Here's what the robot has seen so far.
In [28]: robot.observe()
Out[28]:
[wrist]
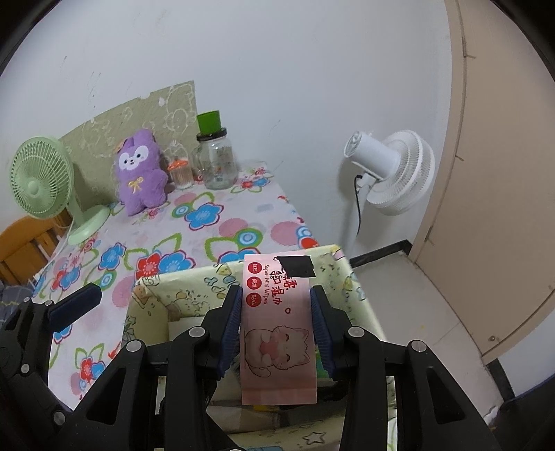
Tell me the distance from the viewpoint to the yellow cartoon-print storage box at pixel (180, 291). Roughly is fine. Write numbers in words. Eighteen centimetres
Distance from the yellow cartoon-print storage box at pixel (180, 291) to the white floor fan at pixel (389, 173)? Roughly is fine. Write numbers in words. Sixty-one centimetres
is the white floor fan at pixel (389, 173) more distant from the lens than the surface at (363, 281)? No
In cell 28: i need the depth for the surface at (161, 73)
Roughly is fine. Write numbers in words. Thirty-seven centimetres
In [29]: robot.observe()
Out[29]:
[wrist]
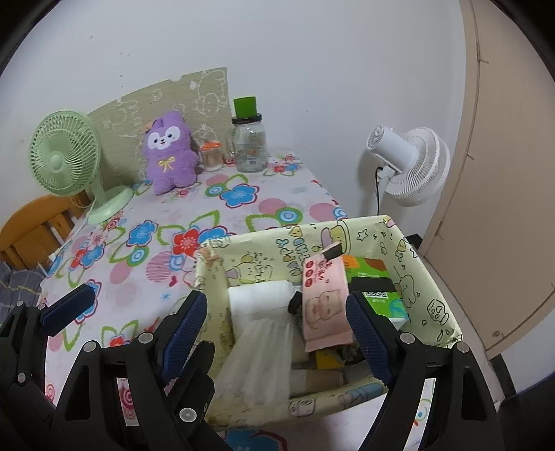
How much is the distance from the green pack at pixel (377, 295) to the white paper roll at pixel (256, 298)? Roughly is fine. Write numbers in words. Eleven centimetres
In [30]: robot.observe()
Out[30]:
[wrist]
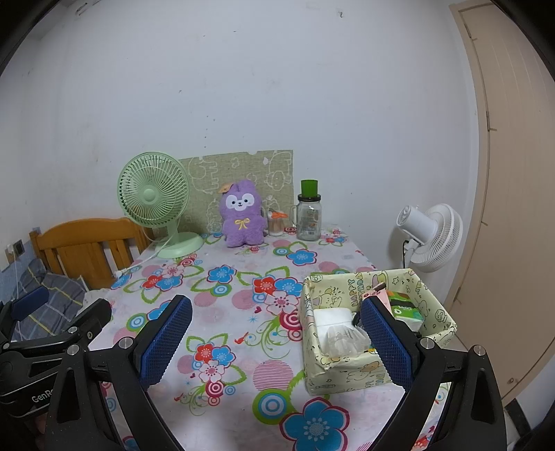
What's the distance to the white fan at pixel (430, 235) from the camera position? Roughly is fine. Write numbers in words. Sixty-five centimetres
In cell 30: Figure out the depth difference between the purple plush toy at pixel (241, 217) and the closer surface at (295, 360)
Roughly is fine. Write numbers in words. Thirty-six centimetres
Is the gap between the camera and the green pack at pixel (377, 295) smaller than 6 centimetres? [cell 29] No
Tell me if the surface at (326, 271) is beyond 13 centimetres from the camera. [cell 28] Yes
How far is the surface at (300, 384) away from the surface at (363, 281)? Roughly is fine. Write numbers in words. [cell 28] One hundred fourteen centimetres
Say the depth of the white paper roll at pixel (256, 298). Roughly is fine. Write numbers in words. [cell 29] Twenty centimetres
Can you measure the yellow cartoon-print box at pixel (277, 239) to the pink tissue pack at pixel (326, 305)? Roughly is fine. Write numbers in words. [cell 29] Eight centimetres
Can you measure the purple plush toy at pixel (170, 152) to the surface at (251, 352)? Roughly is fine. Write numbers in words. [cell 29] Forty-eight centimetres
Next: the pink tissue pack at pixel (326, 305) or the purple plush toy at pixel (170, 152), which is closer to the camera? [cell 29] The pink tissue pack
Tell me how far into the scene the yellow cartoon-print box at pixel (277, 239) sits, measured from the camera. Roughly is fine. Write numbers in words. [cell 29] Twenty centimetres
